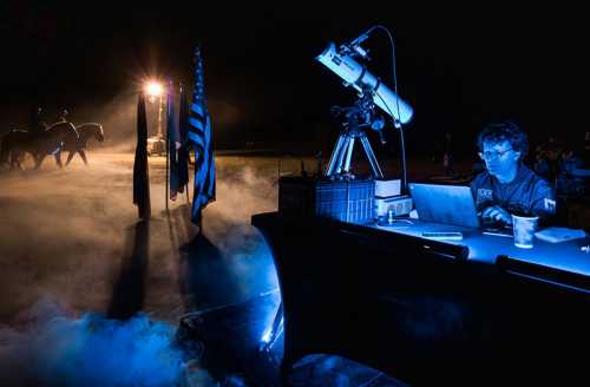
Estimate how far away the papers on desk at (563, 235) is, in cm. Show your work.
Opposite edges: (534, 235), (586, 235)
Actual size ≈ 28.2 cm
Size in the image = 586 - 534 = 52 px
Focal length ≈ 390 px
Depth = focal length * actual size / size in the image = 390 * 28.2 / 52 = 211.5 cm
